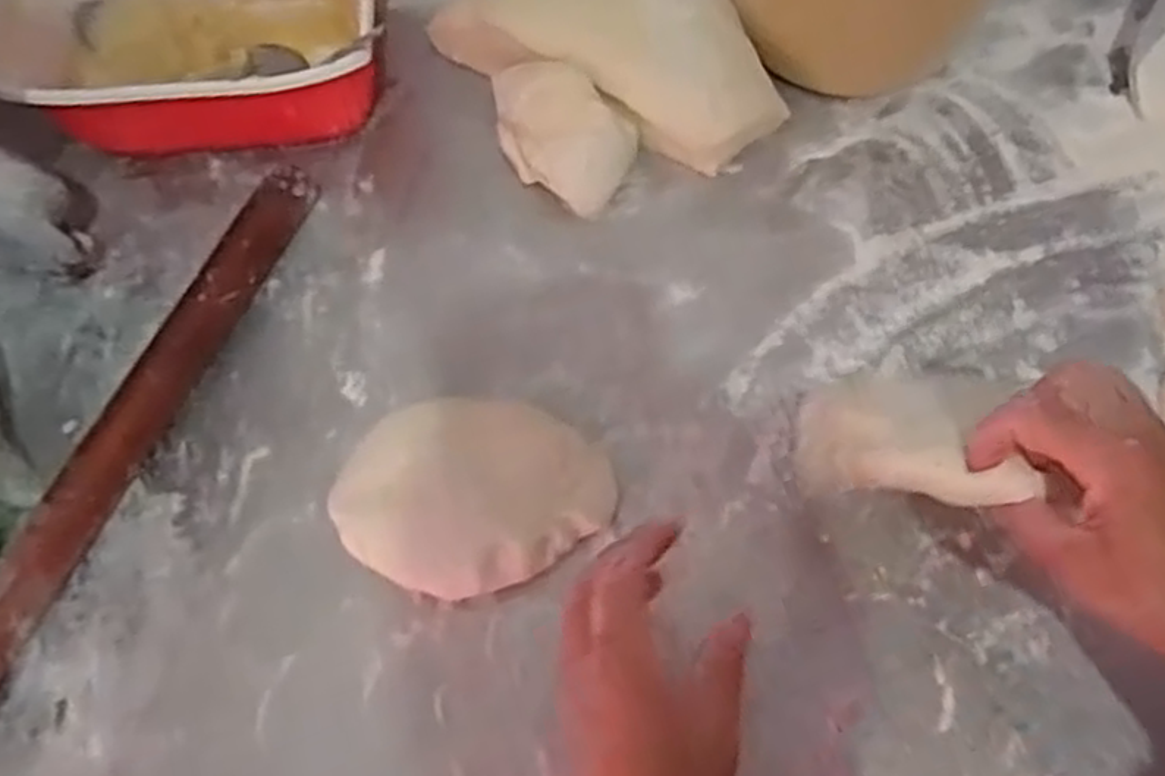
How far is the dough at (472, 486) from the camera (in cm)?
50.5
